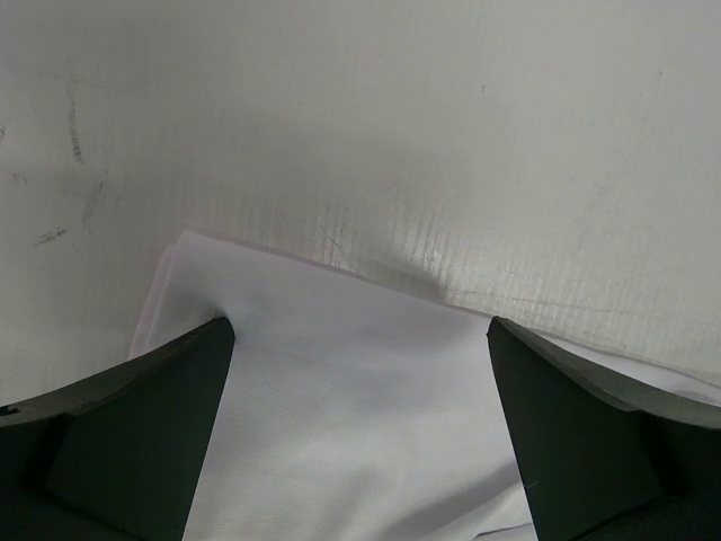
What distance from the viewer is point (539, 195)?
170 mm

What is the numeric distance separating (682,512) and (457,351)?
0.374 ft

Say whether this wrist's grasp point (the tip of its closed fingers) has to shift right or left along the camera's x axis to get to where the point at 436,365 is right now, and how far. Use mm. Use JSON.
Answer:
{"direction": "right", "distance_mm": 31}

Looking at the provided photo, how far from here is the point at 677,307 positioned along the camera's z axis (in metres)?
0.198

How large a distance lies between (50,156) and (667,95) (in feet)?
0.731

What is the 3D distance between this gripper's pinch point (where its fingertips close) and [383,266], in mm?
26

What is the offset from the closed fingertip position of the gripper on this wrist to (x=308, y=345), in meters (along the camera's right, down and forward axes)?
(-0.018, 0.008, 0.012)

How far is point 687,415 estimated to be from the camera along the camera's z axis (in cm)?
6.9

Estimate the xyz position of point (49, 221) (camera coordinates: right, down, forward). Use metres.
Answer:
(-0.097, -0.017, 0.135)

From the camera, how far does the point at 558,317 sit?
0.603ft

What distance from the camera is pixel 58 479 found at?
0.066 meters

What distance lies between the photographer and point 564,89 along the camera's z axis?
0.164 meters

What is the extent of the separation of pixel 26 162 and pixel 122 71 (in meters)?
0.039

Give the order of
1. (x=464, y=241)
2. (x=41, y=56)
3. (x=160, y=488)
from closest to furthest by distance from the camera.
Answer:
(x=160, y=488), (x=41, y=56), (x=464, y=241)

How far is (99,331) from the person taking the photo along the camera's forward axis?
0.474 feet

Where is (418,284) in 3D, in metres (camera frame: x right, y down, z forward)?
(0.021, 0.003, 0.167)

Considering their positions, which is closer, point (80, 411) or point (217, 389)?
point (80, 411)

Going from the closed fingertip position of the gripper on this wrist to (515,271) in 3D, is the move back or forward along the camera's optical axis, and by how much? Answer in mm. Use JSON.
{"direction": "forward", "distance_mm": 25}

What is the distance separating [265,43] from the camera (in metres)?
0.138

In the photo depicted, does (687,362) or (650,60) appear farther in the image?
(687,362)

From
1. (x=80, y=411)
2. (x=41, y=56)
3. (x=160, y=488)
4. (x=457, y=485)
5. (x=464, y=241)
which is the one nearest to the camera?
(x=80, y=411)

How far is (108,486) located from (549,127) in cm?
17.3

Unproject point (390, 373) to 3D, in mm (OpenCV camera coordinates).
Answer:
(10, 37, 171)

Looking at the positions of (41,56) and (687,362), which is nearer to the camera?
(41,56)

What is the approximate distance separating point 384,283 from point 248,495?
0.316 ft

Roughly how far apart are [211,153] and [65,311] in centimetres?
6.9

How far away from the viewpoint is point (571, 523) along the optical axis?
0.301ft
